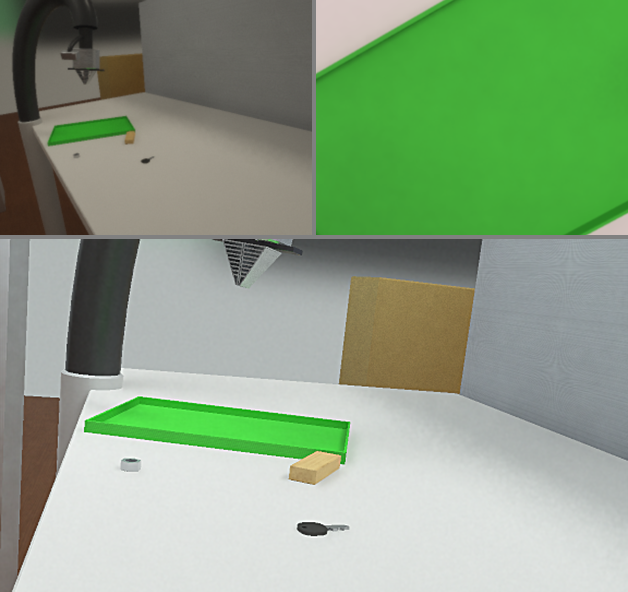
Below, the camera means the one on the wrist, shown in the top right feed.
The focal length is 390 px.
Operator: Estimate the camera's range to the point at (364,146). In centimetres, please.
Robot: 26.8 cm.
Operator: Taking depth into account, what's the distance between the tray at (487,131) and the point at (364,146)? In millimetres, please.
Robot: 81 mm.
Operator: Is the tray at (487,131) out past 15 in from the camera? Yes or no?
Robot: No.
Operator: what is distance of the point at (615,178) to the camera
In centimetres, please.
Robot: 27.2 cm.
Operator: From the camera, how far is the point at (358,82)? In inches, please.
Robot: 10.2 in.
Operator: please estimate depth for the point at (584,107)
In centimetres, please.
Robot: 26.0 cm.
